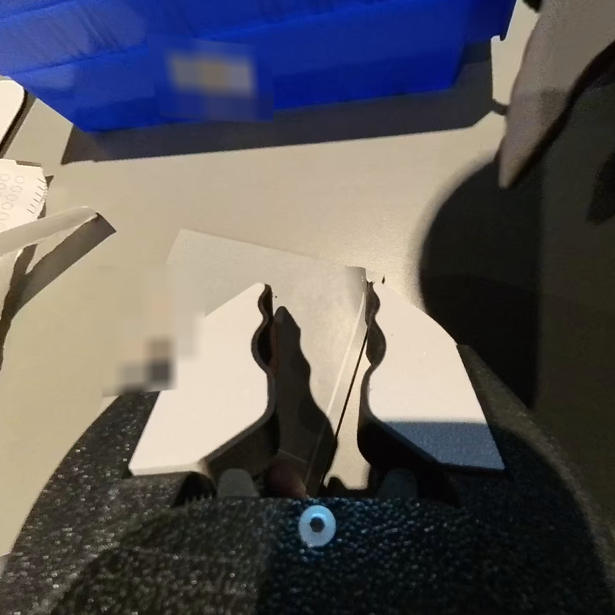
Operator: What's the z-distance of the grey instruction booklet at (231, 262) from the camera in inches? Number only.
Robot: 7.1
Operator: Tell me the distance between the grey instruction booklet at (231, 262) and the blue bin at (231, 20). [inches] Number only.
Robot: 4.5
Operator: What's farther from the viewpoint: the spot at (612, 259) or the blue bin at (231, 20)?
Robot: blue bin at (231, 20)
